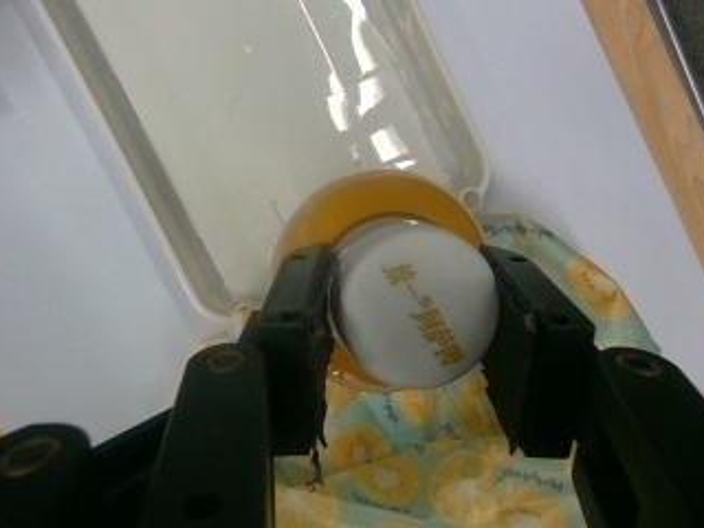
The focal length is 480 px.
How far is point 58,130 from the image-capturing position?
0.299 m

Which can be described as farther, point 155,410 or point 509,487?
point 155,410

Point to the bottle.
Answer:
[416,315]

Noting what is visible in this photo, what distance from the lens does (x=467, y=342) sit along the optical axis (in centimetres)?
9.2

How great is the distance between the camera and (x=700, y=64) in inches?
43.58

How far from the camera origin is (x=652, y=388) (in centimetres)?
6.5

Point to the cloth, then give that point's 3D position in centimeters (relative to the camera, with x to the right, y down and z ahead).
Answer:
[460, 463], at (6.5, 11.9, 28.4)

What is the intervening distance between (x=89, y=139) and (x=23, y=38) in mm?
71

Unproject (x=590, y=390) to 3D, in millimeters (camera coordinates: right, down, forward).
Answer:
(36, 19, 72)

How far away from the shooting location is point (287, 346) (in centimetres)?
7.6

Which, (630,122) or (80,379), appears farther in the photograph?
(630,122)

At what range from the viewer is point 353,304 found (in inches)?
3.61

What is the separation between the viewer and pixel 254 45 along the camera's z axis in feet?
1.039

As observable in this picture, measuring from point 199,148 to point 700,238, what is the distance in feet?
1.362

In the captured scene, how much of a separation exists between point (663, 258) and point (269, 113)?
32.4 cm

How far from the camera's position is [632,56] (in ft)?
1.284

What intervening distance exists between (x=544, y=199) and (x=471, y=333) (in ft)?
0.984

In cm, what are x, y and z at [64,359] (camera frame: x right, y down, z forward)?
(-18.3, 6.1, 30.4)

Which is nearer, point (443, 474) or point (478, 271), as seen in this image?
point (478, 271)
